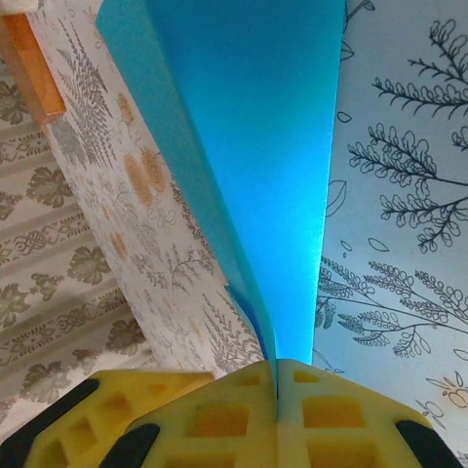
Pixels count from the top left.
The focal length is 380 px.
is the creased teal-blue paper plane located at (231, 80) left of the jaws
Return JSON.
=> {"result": true}
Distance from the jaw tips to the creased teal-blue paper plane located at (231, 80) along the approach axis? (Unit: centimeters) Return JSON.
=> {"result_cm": 3}
